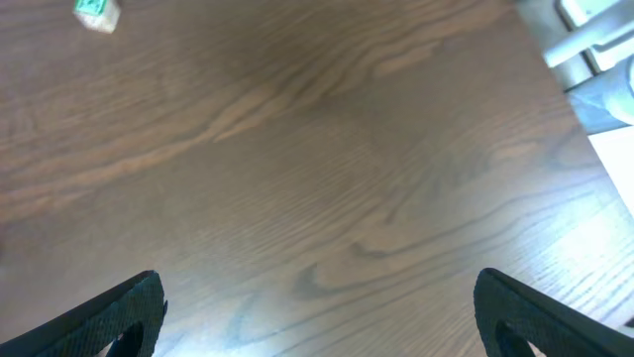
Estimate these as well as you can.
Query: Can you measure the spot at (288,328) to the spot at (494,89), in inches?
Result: 16.9in
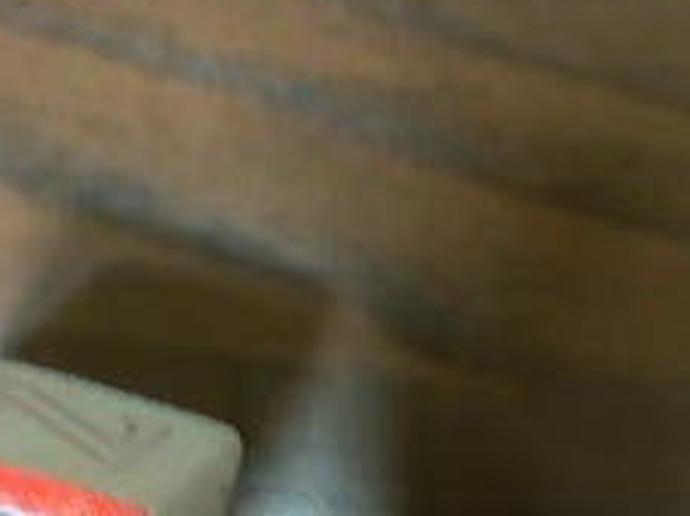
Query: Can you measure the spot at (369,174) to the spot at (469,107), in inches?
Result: 0.5in
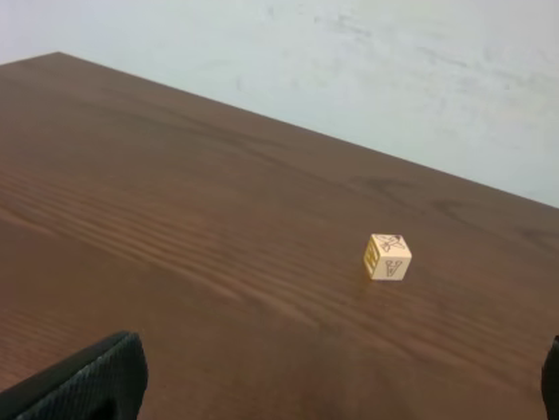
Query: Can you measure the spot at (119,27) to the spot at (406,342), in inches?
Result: 25.1in
